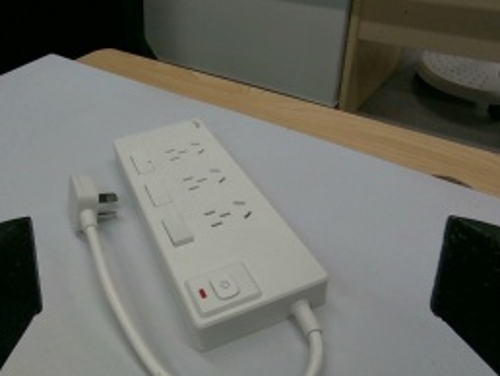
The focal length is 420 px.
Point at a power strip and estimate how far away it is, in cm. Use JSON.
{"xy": [241, 266], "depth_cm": 25.8}
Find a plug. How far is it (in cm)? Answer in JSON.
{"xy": [93, 200], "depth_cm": 31.1}
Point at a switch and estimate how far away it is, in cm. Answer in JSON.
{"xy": [179, 231], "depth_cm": 28.3}
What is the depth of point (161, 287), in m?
0.282
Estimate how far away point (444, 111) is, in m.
1.566
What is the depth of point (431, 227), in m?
0.304
